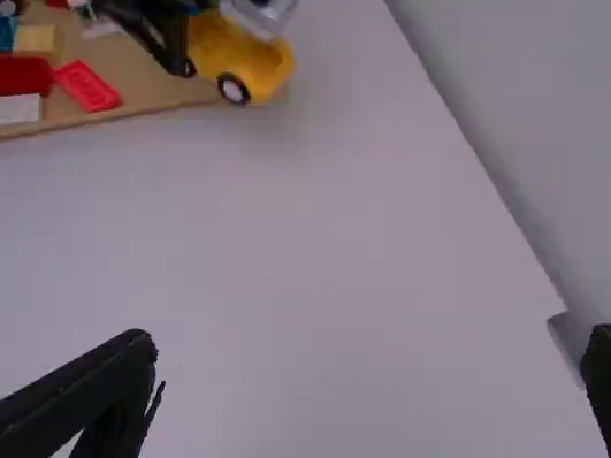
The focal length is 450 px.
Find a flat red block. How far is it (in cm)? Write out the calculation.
Position in the image: (86, 86)
Endpoints: (75, 100), (99, 77)
Size in pixels = √((99 − 75)² + (100 − 77)²) = 33 px
Real size ≈ 3.2 cm
Distance = focal length × real size / size in pixels = 450 × 3.2 / 33 = 43.6 cm
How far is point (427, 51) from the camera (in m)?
0.595
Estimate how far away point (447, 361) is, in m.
0.378
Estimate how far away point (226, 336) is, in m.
0.353
